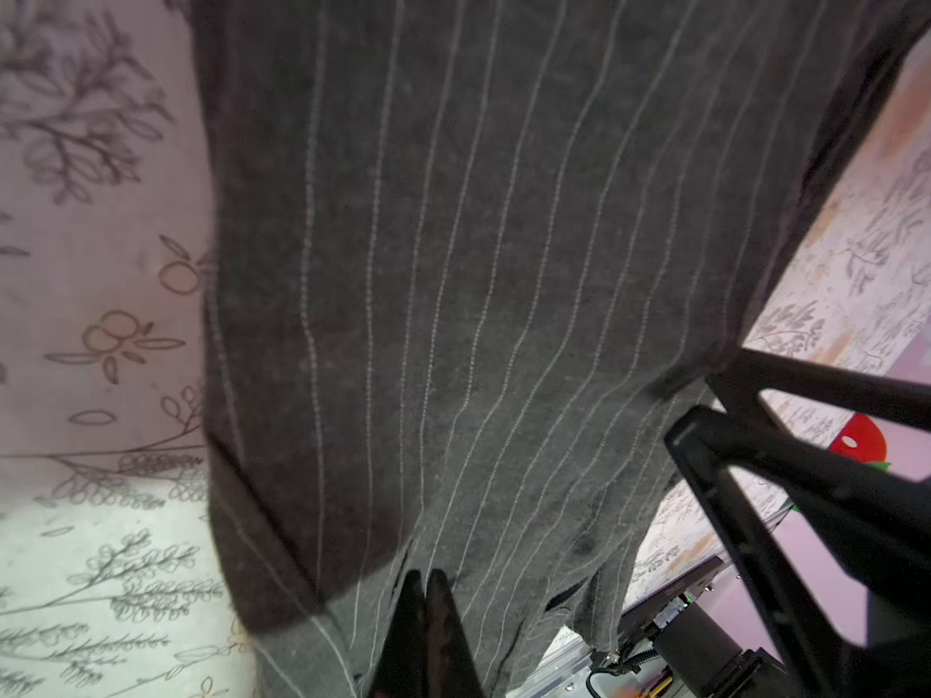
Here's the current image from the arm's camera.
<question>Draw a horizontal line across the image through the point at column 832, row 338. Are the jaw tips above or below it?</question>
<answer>below</answer>
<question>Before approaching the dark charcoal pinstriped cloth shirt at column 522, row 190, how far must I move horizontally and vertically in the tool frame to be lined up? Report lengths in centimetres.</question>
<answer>1.8 centimetres to the right; 8.3 centimetres up</answer>
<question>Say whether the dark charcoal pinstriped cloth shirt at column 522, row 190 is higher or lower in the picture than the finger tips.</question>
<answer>higher</answer>
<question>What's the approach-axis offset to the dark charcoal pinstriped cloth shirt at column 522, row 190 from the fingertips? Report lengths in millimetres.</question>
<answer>12 millimetres</answer>
